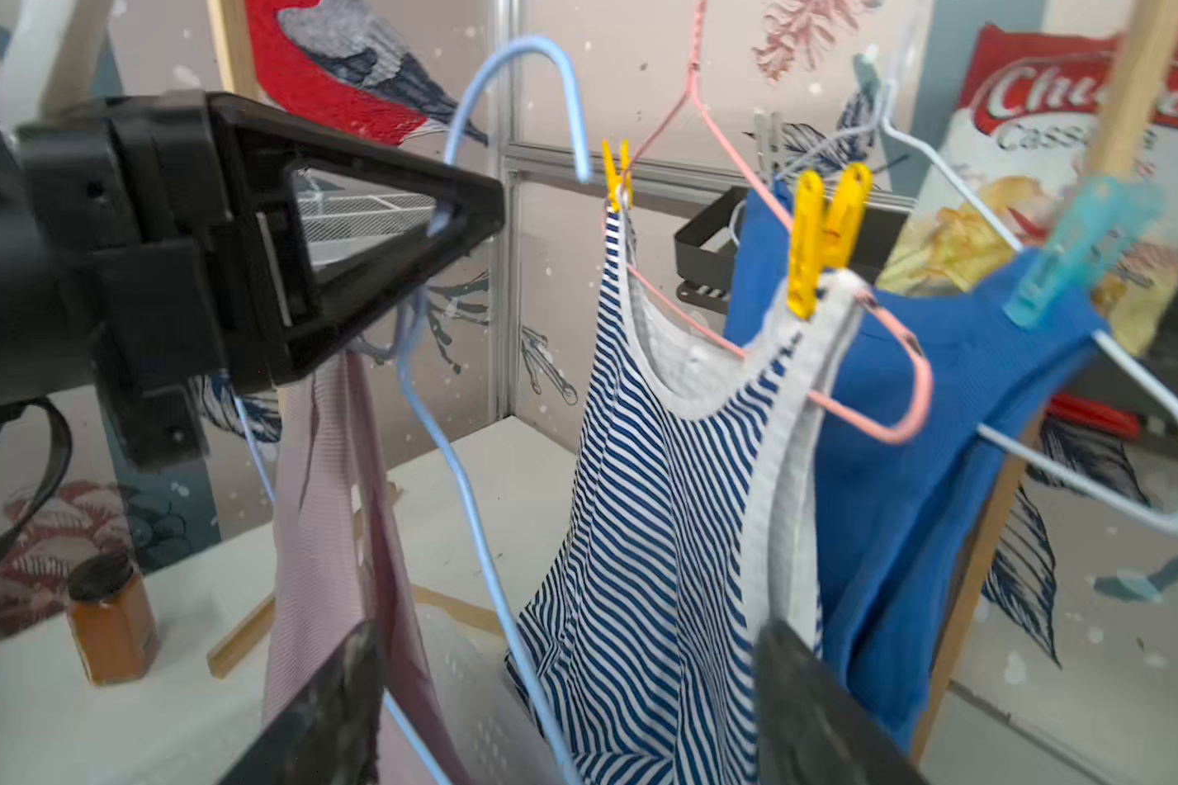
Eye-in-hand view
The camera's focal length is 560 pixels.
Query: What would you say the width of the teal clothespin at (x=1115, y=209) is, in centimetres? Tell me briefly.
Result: The teal clothespin at (x=1115, y=209) measures 2.4 centimetres across.
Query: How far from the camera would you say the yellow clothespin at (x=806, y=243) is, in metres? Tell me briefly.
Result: Seen from the camera, the yellow clothespin at (x=806, y=243) lies at a depth of 0.210 metres.
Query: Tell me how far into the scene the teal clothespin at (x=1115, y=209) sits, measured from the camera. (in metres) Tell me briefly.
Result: The depth of the teal clothespin at (x=1115, y=209) is 0.190 metres.
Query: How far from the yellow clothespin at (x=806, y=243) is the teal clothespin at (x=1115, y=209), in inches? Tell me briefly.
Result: The teal clothespin at (x=1115, y=209) and the yellow clothespin at (x=806, y=243) are 3.9 inches apart.
